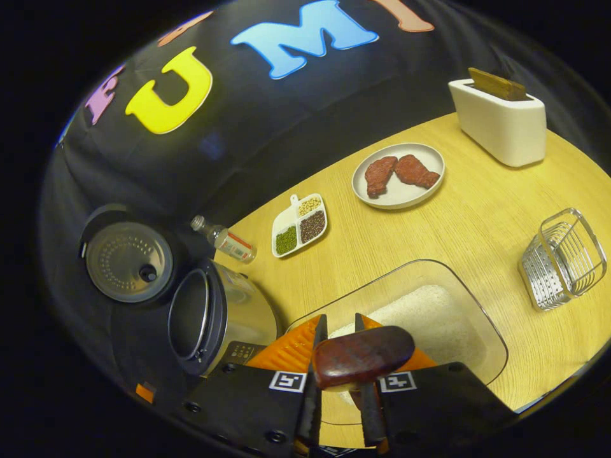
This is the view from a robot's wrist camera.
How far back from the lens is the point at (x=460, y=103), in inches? about 10.2 in
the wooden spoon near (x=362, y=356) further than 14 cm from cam no
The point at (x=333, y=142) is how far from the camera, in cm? about 58.2 cm
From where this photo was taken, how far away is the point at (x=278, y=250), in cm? about 47.7 cm
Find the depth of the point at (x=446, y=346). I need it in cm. about 15.5 cm
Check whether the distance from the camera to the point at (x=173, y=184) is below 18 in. no
